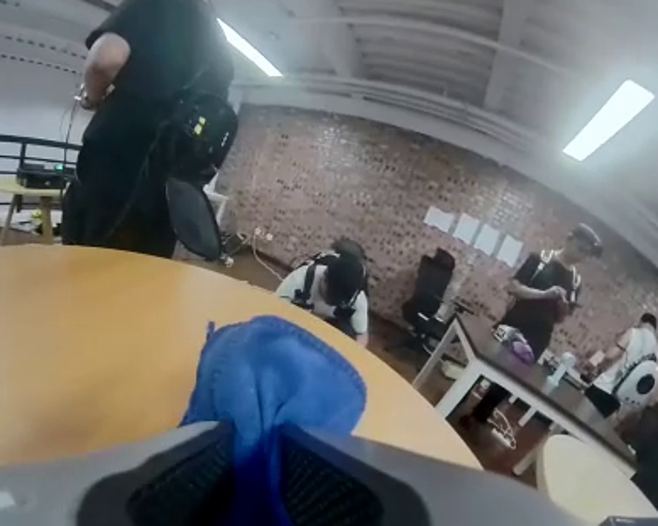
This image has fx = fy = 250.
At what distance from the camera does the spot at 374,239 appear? approx. 3.15 m
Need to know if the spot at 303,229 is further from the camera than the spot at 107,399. yep
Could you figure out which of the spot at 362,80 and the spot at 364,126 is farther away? the spot at 364,126
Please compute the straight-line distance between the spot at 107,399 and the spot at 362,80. approx. 3.30 m
